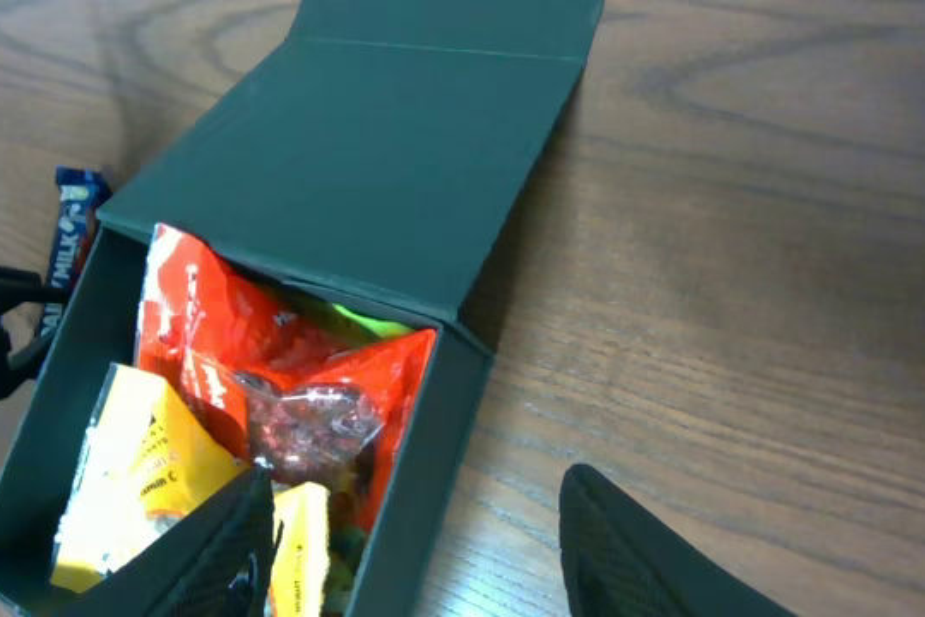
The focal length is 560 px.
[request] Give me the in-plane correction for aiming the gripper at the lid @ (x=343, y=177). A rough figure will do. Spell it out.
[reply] thirty-three millimetres left and sixteen millimetres up
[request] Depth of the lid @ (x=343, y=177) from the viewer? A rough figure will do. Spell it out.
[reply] two hundred sixty-eight millimetres
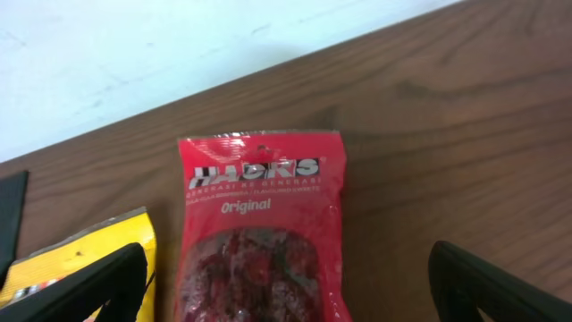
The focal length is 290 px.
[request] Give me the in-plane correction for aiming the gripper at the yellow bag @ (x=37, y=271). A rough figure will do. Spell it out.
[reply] one hundred sixty-two millimetres left and seventy-four millimetres down
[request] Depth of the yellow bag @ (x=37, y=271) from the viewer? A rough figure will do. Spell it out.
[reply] one hundred eighty-eight millimetres
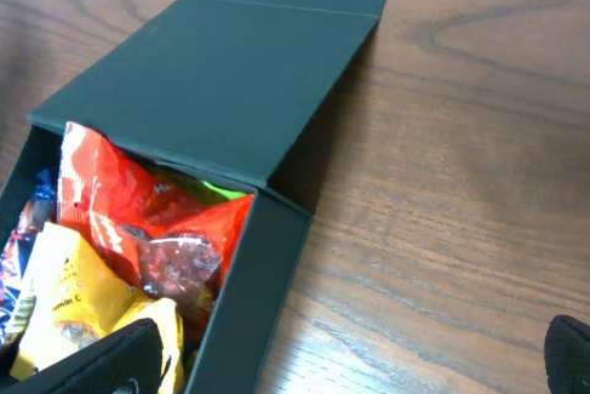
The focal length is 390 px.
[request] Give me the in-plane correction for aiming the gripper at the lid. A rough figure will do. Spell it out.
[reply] one hundred two millimetres left and twenty-seven millimetres up
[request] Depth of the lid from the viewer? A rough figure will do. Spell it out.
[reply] two hundred seventy millimetres
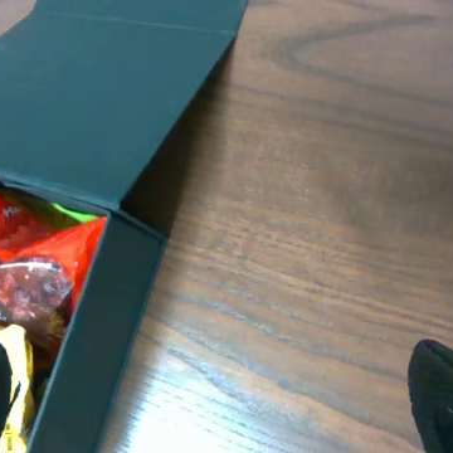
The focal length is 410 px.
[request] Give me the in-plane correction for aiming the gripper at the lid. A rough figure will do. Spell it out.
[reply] one hundred three millimetres left and twenty-five millimetres up
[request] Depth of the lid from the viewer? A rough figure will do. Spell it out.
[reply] two hundred seventy-two millimetres
